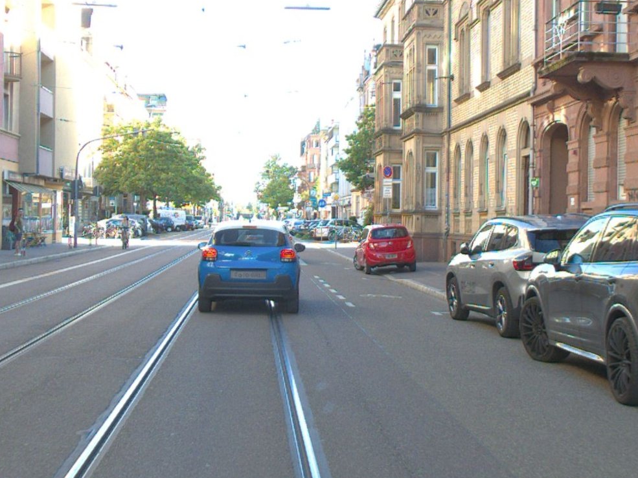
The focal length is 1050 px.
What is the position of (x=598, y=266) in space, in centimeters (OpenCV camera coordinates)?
(269, 25, 1020)

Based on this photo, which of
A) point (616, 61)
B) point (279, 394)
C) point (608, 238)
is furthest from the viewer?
point (616, 61)

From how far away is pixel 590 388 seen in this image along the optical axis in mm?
10076

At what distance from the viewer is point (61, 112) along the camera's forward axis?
54.0m

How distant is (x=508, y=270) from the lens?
14488 millimetres

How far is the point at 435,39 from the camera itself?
1528 inches

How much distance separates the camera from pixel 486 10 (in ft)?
107

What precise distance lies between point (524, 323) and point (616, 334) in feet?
9.19

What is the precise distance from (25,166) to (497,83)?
25.4 metres

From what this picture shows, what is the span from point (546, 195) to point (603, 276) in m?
16.4

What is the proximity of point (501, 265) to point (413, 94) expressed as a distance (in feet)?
84.8

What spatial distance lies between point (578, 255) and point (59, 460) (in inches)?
263

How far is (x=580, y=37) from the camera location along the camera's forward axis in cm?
1938

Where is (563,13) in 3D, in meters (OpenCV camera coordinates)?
(4.77, -4.21, 20.53)

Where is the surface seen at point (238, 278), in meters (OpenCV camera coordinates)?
(-1.28, 0.60, 16.60)

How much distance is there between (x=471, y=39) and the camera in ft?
115

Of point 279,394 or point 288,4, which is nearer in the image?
point 279,394

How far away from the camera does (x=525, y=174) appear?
2837cm

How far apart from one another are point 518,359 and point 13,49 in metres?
39.7

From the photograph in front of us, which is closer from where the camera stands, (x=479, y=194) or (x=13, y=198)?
(x=479, y=194)

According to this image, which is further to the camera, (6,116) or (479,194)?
(6,116)

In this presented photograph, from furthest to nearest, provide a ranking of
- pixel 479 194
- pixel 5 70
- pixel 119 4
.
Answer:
1. pixel 5 70
2. pixel 119 4
3. pixel 479 194

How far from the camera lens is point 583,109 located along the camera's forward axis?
2275 cm
